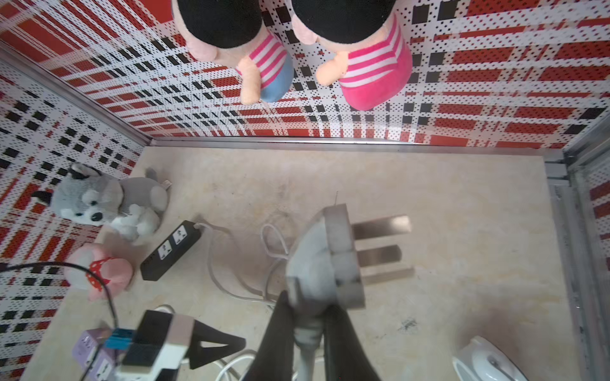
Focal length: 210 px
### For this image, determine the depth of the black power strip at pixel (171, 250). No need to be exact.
roughly 0.53m

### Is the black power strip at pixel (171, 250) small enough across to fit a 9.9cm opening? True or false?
true

